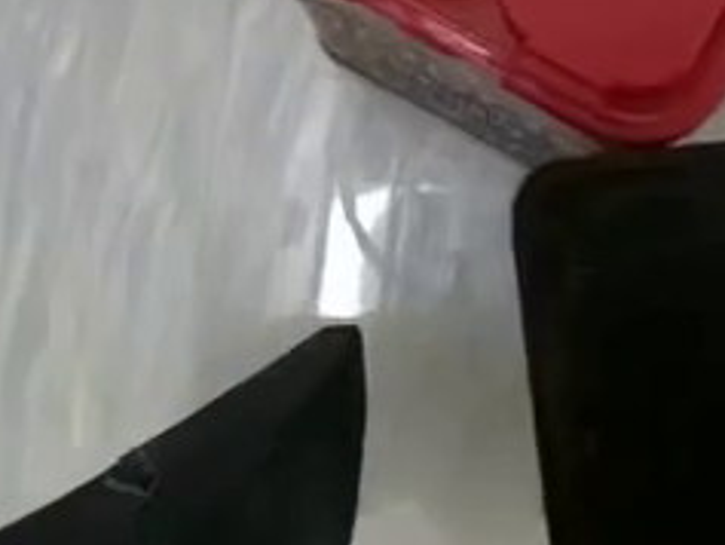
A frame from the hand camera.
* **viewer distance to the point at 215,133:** 19 cm
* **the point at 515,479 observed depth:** 18 cm
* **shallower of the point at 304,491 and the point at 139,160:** the point at 304,491
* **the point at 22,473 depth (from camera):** 20 cm
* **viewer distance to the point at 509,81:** 10 cm
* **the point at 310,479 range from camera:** 9 cm
